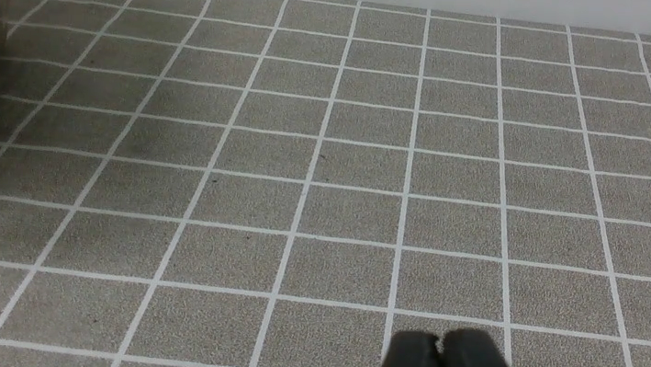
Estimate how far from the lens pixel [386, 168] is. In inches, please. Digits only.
16.3

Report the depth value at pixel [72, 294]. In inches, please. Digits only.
13.3

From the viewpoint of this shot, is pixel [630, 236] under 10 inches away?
no

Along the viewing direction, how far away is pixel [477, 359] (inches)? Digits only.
4.0

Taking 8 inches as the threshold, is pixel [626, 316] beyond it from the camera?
yes

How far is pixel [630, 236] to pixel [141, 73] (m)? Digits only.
0.279

